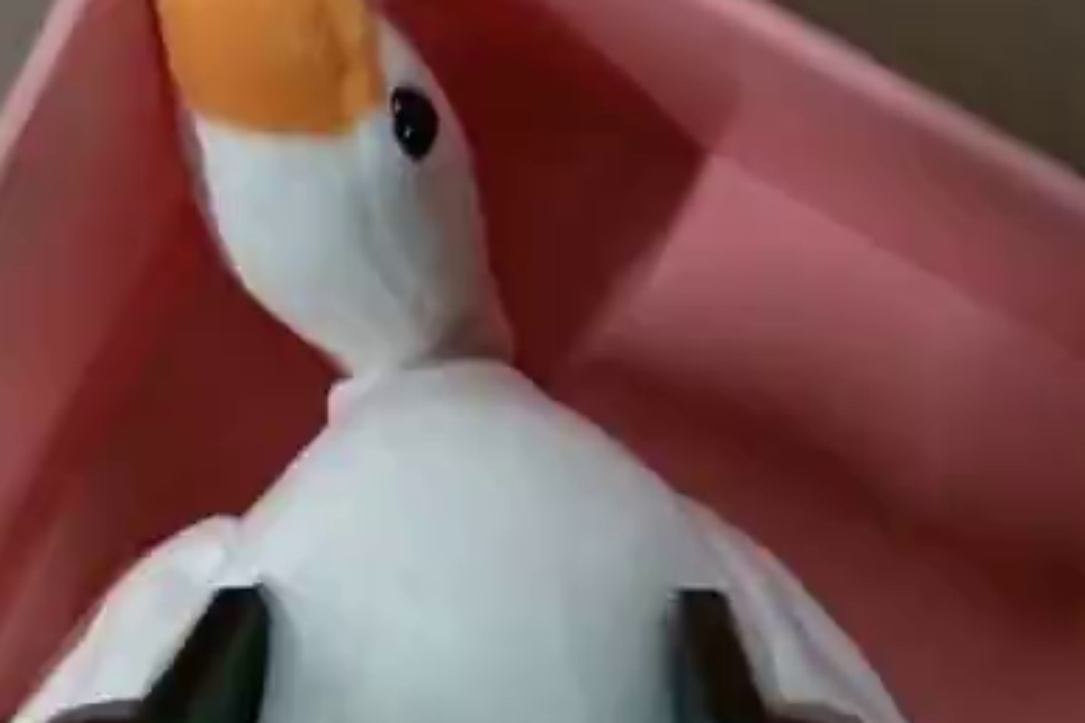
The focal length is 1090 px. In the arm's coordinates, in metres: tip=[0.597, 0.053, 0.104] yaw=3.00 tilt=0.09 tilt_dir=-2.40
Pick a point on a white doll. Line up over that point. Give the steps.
White doll: at (449, 693)
Where the gripper would land: (476, 628)
Offset right in the image: about -0.003 m
Offset up in the image: about 0.002 m
Image right, in the arm's axes = (cos(yaw), sin(yaw)) = (cos(3.00), sin(3.00)) = (-0.990, 0.141)
Image up, in the arm's axes = (-sin(yaw), cos(yaw)) = (-0.141, -0.990)
Move = offset right * image right + offset up * image up = -0.003 * (-0.990, 0.141) + 0.002 * (-0.141, -0.990) = (0.003, -0.002) m
Target = tip + move = (0.597, 0.053) + (0.003, -0.002) = (0.600, 0.051) m
Distance to move = sqrt(0.003^2 + (-0.002)^2) = 0.004 m
Lined up before the move (within 0.02 m)? 0.004 < 0.02, so yes
